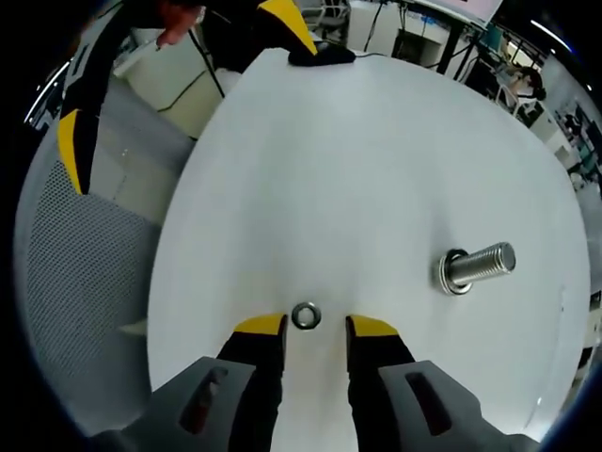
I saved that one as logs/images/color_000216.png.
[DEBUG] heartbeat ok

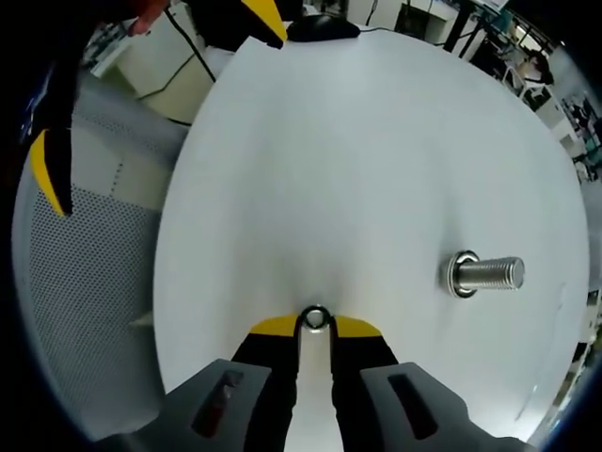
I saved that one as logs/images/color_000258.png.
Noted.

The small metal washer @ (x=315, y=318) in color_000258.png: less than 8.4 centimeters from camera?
no
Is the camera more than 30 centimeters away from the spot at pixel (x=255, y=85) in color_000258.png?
no
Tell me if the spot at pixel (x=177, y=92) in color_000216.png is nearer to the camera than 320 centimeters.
yes
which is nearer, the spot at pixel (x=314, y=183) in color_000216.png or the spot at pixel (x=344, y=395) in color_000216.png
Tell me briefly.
Should be the spot at pixel (x=344, y=395) in color_000216.png.
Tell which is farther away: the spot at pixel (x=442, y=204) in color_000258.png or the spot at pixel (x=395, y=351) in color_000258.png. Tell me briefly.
I think the spot at pixel (x=442, y=204) in color_000258.png.
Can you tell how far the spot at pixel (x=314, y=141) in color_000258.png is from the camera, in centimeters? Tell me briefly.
It's 14.9 centimeters away.
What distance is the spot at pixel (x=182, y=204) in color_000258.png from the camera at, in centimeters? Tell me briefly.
The spot at pixel (x=182, y=204) in color_000258.png sits about 14.3 centimeters away.
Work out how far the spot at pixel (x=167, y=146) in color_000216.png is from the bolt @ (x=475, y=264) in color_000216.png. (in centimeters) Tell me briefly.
~28.5 centimeters
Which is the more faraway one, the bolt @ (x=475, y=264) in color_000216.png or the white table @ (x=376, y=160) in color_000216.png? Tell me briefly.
The white table is the more distant one.
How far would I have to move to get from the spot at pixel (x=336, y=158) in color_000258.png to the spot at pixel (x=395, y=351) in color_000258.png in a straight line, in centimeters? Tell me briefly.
Close to 15.2 centimeters.
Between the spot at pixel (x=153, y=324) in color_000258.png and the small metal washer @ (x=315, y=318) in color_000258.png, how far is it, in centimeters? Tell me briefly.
Just about 15.3 centimeters.
